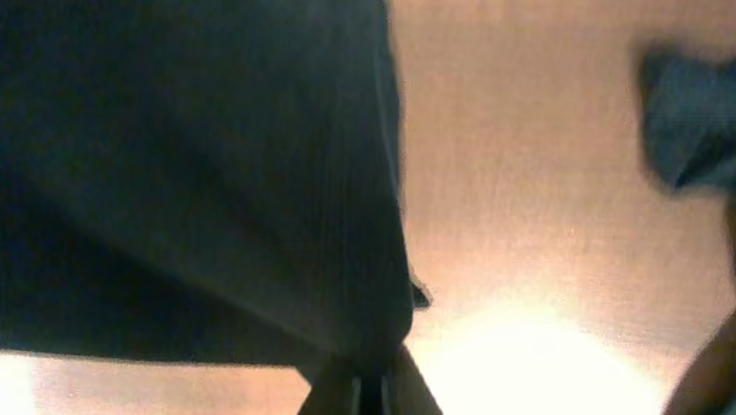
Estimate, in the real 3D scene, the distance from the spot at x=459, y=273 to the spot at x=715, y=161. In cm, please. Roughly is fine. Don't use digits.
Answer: Twenty-two centimetres
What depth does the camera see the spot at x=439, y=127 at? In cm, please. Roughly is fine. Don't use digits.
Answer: Thirty-eight centimetres
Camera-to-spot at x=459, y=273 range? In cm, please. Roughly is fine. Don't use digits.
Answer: Thirty-eight centimetres
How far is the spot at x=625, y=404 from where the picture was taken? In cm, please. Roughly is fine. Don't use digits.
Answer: Thirty-eight centimetres
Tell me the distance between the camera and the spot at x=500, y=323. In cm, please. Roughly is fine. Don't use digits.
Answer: Thirty-eight centimetres
